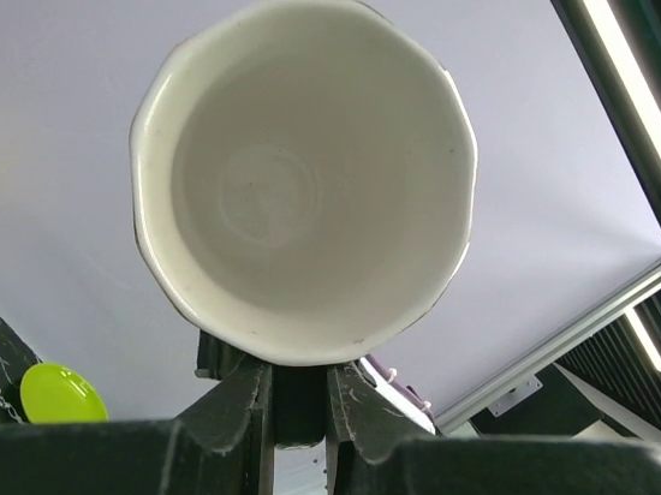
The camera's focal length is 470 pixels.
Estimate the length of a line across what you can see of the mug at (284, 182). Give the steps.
Actual span ≈ 8.0 cm
Opposite edges: (132, 182), (474, 182)
Span in pixels = 474 − 132 = 342 px
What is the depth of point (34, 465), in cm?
3.2
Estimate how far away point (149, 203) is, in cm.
10.8
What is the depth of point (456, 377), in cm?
83.4
